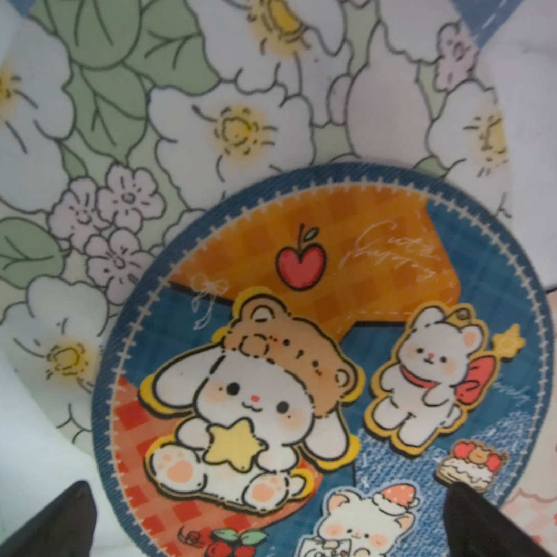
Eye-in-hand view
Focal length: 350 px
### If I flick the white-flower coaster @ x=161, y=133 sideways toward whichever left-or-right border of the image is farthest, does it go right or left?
right

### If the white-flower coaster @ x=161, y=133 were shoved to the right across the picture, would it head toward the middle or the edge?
the middle

